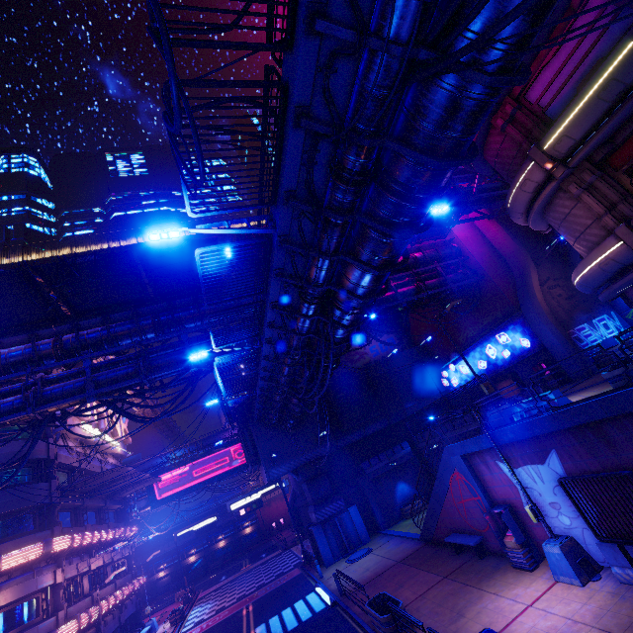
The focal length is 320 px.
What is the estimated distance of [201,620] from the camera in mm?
26922

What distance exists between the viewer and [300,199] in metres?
8.36

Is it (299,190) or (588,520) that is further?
(588,520)

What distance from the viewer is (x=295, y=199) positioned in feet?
26.6

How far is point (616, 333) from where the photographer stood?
2264 cm

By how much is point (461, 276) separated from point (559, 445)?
59.8 feet

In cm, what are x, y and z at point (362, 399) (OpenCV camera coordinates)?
(465, 835, 3198)

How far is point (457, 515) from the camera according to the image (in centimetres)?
1594

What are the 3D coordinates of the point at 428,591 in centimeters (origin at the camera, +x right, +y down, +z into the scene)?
(482, 1182, 1359)

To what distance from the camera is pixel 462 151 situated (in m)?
6.63

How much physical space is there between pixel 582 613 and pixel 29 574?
27.3 metres

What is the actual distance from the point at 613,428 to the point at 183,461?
45300mm

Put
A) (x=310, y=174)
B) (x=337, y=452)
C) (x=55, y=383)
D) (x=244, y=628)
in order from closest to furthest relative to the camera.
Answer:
(x=310, y=174), (x=55, y=383), (x=244, y=628), (x=337, y=452)

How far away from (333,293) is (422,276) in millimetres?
17404

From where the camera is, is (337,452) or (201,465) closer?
(337,452)

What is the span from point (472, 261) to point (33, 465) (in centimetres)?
3684

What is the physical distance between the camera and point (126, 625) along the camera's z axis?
94.4ft

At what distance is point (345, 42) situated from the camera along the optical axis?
5660mm

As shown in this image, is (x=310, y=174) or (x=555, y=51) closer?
(x=310, y=174)

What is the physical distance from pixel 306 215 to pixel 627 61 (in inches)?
464

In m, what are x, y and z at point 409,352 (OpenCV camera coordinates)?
(10.28, 3.97, 34.81)

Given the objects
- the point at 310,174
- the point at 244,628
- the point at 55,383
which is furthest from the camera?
the point at 244,628

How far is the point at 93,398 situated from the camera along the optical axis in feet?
53.0
